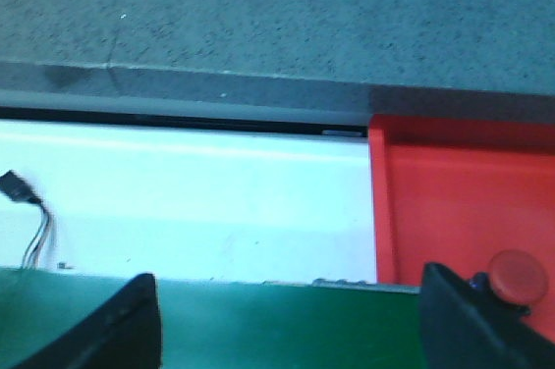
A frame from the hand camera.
- How much farther forward along the gripper's pointing direction is the red tray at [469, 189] than the fingertips? In cm, please. Format: JSON
- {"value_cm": 29.8}
- How far sideways must you move the gripper to be aligned with the small black connector at [10, 184]? In cm, please. Format: JSON Use signs: + is right.
- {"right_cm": -24.3}
- How far left/right must the TCP travel to sit in line with the red button? In cm, please. Format: JSON Count right as positive.
- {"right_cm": 14.9}
- How much further along its pointing direction must the tool tip go to reach the level of the red button? In cm, please. Format: JSON
- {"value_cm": 16.9}
- how far is the red tray off the gripper centerline, left or right? In cm, please. Format: JSON Use signs: + is right.
- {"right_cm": 16.2}
